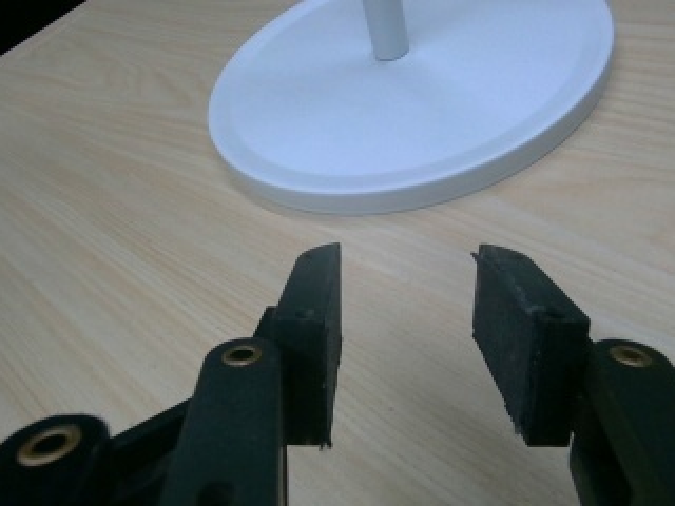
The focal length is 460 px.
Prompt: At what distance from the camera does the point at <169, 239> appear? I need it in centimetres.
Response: 21.8 centimetres.

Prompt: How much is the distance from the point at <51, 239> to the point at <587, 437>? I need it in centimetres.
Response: 26.0 centimetres.

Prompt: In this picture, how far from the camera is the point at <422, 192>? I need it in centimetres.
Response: 17.7 centimetres.

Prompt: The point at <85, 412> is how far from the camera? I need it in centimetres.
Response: 17.3 centimetres.

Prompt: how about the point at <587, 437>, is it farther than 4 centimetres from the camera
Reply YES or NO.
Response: YES.

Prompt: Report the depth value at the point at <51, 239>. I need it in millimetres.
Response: 247 millimetres.

